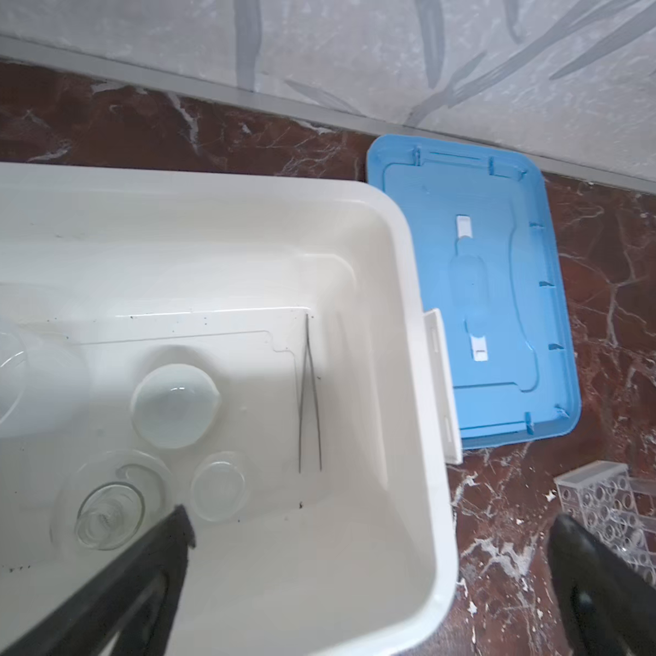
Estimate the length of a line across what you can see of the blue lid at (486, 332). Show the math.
Actual span ~ 34.2 cm
Edges: (447, 142), (510, 443)
Span in pixels = sqrt((510 - 447)**2 + (443 - 142)**2) = 308 px
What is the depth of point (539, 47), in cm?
38.8
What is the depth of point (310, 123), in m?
0.418
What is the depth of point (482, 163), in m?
0.473
